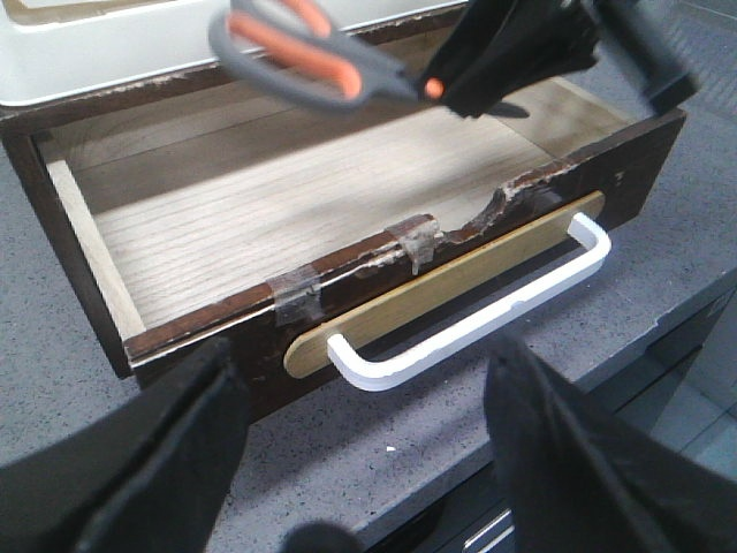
What's the straight distance from the point at (x=645, y=440) over to the point at (x=243, y=22)? (Unit: inches) Just the number.
9
What is the distance between the camera and the point at (x=243, y=22)? (Unit: inches) Just the number.
9
Straight-line distance, the point at (x=646, y=266) to the point at (x=618, y=141)? (Unit: inches) Just the number.
9
The point at (x=267, y=255) is how far from the camera? (Unit: inches) Just the number.
13
Give me the range from the camera to the point at (x=197, y=302). (Unit: inches) Just the number.
12
Which is further into the scene, the point at (x=618, y=141) or the point at (x=646, y=266)?
point at (x=646, y=266)
camera to the point at (x=106, y=410) distance pls
(Unit: inches) Just the number.
15
Length of the straight line joining the point at (x=197, y=302) and the point at (x=267, y=255)? (Unit: inches) Just the number.
2
